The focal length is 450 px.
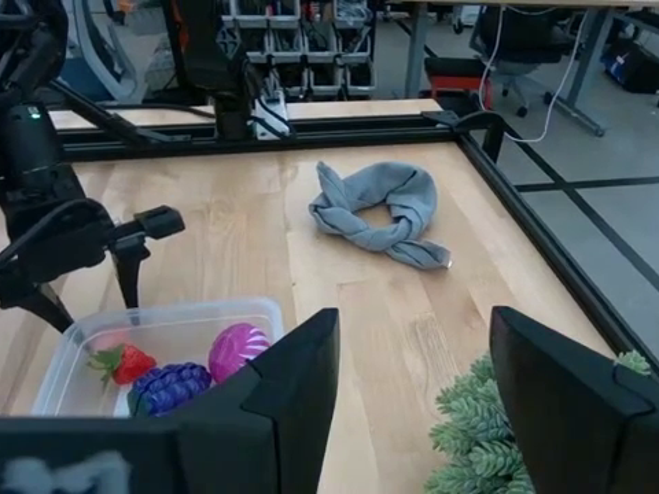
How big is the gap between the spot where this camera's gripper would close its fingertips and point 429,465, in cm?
27.5

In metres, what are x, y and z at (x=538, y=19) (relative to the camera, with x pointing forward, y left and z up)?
(2.632, -1.297, 1.409)

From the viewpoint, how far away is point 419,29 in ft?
9.549

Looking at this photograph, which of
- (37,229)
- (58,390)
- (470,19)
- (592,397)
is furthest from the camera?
(470,19)

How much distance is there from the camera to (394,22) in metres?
4.528

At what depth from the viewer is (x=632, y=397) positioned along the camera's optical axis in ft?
0.192

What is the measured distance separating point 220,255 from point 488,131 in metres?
0.505

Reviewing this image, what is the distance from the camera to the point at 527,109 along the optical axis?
9.677 feet

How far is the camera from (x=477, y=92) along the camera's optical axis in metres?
2.663

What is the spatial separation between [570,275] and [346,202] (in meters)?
0.274

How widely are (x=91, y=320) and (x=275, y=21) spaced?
2128 mm

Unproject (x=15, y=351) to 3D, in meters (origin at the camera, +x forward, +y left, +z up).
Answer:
(0.424, 0.280, -0.095)

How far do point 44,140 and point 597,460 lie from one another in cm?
38.5

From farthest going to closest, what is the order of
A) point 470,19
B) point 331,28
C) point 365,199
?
point 470,19 > point 331,28 > point 365,199

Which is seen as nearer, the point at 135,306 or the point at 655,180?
the point at 135,306

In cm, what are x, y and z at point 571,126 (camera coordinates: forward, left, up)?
(278.8, -160.1, 79.4)

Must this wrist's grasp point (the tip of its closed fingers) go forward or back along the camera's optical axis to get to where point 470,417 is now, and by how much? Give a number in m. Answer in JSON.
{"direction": "forward", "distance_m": 0.132}

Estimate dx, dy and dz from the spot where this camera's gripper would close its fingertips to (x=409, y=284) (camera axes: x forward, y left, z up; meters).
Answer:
(0.377, -0.068, -0.022)

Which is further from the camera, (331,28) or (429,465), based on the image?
(331,28)

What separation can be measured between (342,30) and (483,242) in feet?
6.618

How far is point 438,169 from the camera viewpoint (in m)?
0.675

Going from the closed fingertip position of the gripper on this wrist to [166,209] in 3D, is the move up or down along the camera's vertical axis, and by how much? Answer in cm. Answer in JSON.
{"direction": "up", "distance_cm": 5.2}

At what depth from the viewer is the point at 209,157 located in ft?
2.297

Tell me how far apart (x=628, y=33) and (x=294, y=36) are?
2.964 meters

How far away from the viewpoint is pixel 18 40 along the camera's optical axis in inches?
12.54

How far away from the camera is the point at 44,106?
1.155 feet
